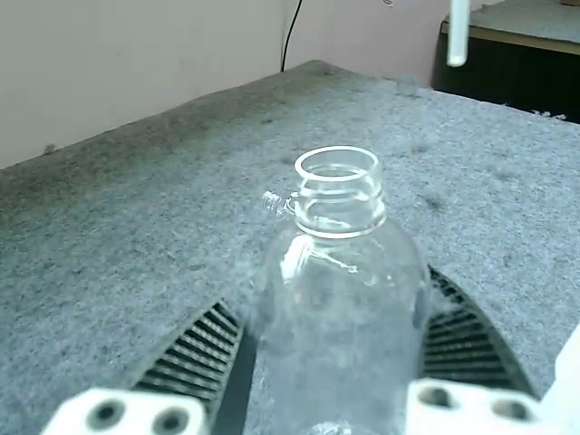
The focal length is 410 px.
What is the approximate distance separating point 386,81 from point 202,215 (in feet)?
1.42

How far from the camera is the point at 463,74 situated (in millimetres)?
1203

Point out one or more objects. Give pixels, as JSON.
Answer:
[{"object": "clear open-necked bottle", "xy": [337, 299]}]

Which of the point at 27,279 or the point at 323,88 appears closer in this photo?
the point at 27,279

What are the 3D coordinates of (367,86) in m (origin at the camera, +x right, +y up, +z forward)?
(0.121, 0.203, 0.636)

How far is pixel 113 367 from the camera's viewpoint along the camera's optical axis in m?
0.24

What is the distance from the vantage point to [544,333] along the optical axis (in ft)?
0.84

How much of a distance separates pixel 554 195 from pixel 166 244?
356 mm

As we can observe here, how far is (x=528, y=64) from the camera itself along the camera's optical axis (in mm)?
1115

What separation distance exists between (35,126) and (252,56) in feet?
1.07

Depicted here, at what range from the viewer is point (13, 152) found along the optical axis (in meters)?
0.43

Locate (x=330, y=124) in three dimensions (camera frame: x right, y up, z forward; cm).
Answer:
(5.2, 11.7, 51.9)

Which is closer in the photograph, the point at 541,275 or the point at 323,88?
the point at 541,275

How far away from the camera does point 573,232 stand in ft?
1.12

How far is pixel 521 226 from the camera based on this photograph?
1.145ft

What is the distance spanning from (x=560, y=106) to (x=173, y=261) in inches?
48.08

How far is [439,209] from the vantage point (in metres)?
0.37

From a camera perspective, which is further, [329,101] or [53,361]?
[329,101]
